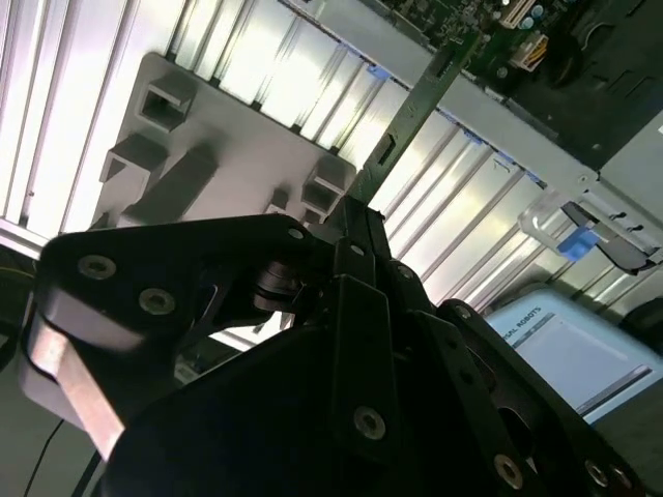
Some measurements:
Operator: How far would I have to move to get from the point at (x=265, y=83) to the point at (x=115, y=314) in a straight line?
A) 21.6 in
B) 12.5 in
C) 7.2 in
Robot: B
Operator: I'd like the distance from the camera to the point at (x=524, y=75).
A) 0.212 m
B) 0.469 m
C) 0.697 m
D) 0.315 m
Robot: D
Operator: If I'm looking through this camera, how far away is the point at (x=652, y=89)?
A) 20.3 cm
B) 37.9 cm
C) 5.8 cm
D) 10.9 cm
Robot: A
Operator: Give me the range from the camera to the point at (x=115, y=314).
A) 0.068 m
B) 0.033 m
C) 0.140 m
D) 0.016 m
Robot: A
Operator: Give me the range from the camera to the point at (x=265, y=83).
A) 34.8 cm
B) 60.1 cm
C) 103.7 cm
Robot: A
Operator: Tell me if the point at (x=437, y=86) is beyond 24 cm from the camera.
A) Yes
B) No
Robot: B
